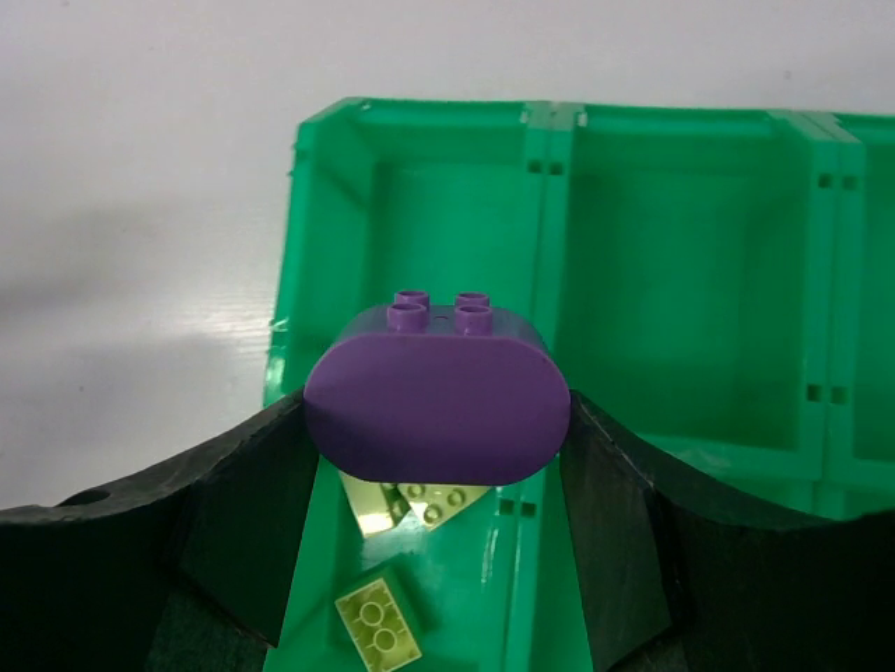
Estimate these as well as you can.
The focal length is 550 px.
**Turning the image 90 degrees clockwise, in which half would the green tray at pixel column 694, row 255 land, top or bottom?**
Bottom.

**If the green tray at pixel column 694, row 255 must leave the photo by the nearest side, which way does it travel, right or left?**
Right.

